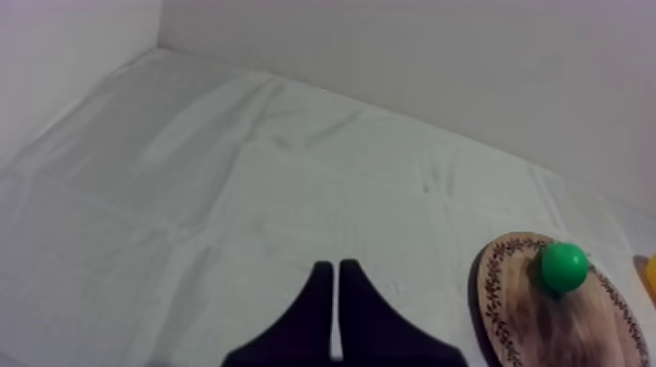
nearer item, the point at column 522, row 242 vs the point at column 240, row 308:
The point at column 240, row 308
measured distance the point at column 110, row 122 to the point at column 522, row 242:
56.5 cm
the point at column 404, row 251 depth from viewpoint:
39.3 cm
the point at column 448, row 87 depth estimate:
61.7 cm
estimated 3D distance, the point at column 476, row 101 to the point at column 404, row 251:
36.4 cm
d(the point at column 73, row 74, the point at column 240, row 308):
42.8 cm
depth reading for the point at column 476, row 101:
62.0 cm
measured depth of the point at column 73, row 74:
44.4 cm
